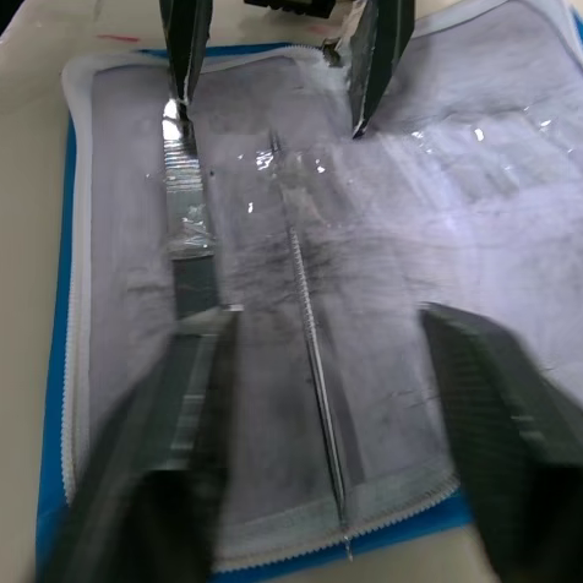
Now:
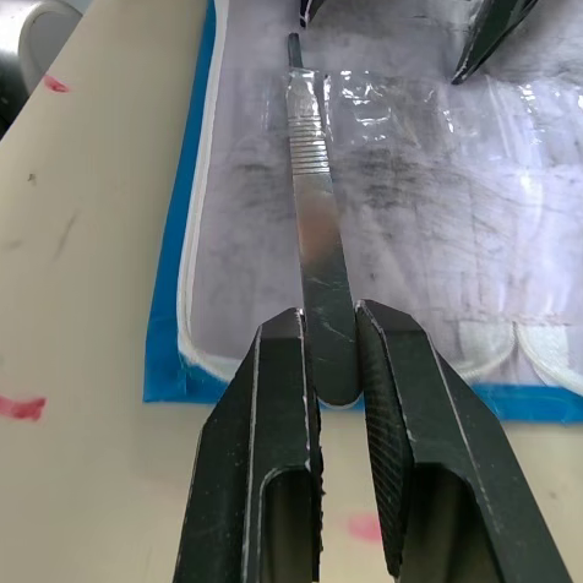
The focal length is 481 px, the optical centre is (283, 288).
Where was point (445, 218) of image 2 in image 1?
[375, 290]
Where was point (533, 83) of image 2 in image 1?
[426, 130]
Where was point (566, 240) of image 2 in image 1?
[513, 277]
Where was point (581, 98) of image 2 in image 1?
[478, 133]
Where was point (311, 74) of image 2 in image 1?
[194, 168]
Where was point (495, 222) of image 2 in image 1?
[432, 275]
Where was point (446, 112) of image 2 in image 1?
[346, 174]
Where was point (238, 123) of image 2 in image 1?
[121, 236]
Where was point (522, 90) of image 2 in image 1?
[417, 137]
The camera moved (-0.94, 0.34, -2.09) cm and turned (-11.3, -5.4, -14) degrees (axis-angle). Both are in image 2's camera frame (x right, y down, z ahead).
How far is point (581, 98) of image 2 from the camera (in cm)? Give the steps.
In image 1: (478, 133)
Lens distortion: too large to triangulate
Estimated depth: about 14.9 cm
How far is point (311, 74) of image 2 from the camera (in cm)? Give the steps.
In image 1: (194, 168)
Lens distortion: small
Without the rotation = (194, 168) rotated by (11.3, 5.4, 14) degrees = (281, 49)
Parallax in x = 281 - 311 = -30 px
Pixels from centre = 281 - 283 = -2 px
Depth = (focal length * move right - pixels from centre * move ahead) / parallax = (481 * (-0.94) - (-2) * (-2.09)) / (-30) = (-452.14 - 4.18) / (-30) = -456.32 / (-30) = 15.2 cm
